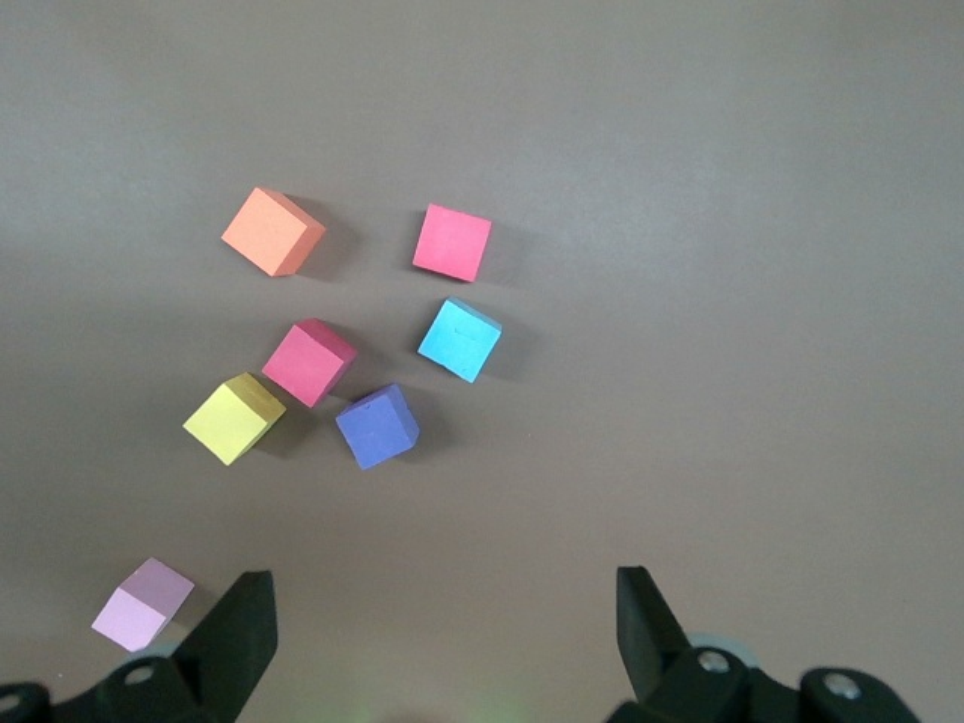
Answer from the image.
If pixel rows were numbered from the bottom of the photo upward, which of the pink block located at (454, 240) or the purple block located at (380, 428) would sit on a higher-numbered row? the pink block
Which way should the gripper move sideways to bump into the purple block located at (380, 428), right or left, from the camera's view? left
